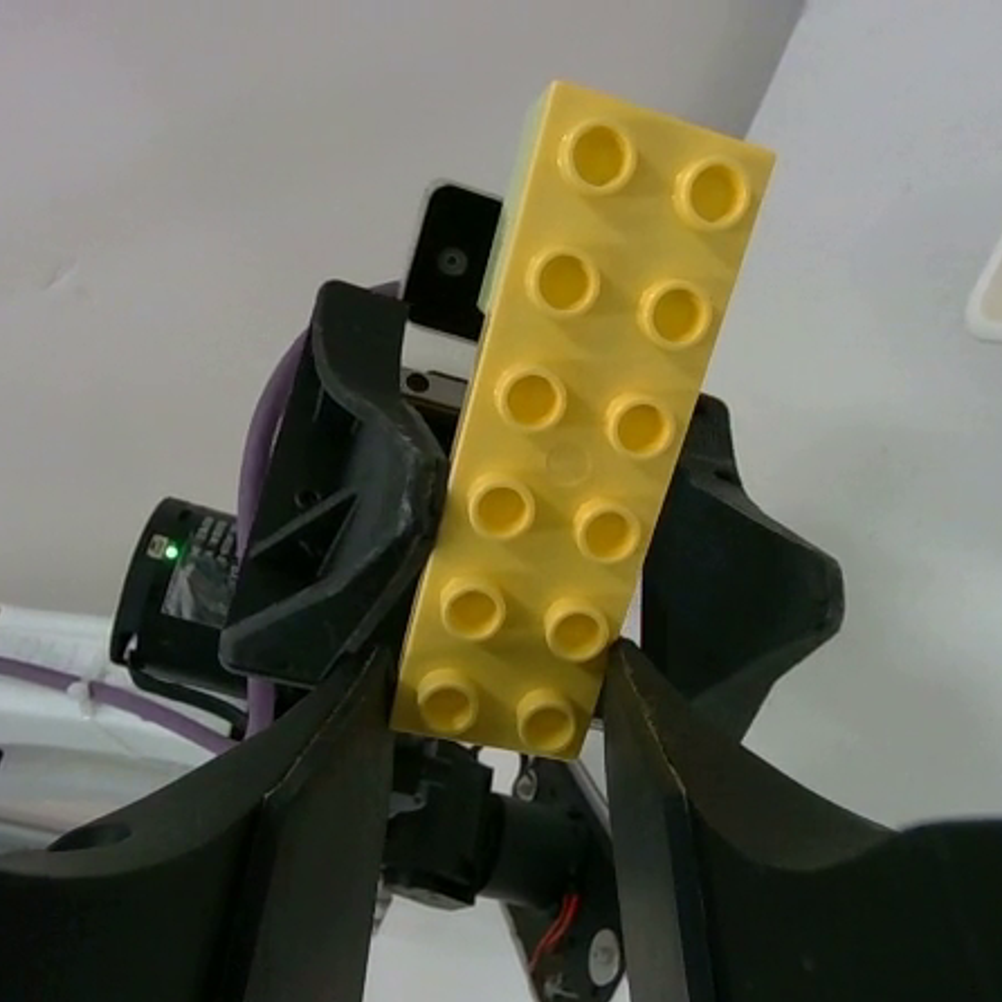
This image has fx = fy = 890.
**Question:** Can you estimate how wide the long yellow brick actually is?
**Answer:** approx. 0.032 meters

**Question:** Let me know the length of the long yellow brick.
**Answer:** approx. 0.093 meters

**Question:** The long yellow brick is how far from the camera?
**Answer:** approx. 0.127 meters

